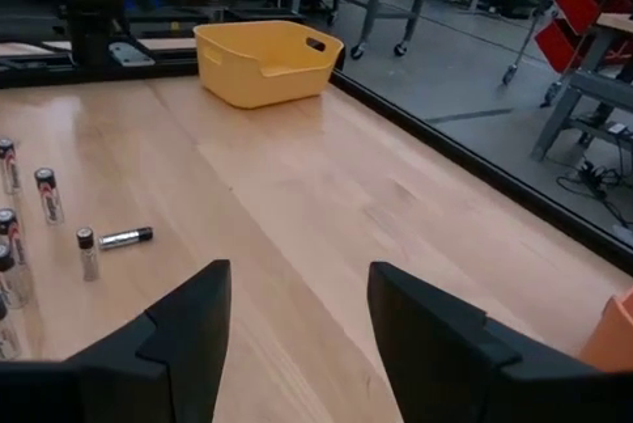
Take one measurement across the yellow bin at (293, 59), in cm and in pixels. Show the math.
True size: about 20.3 cm
Edges: (200, 67), (335, 60)
Size in pixels = sqrt((335 - 200)^2 + (67 - 60)^2) = 135 px
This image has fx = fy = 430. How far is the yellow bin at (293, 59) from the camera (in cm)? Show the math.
Depth = focal length * true size / size in pixels = 430 * 20.3 / 135 = 64.7 cm
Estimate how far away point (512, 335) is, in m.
0.068
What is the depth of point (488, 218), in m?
0.449
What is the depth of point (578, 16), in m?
3.143
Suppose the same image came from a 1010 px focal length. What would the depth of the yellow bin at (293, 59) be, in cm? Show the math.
Depth = focal length * true size / size in pixels = 1010 * 20.3 / 135 = 151.9 cm
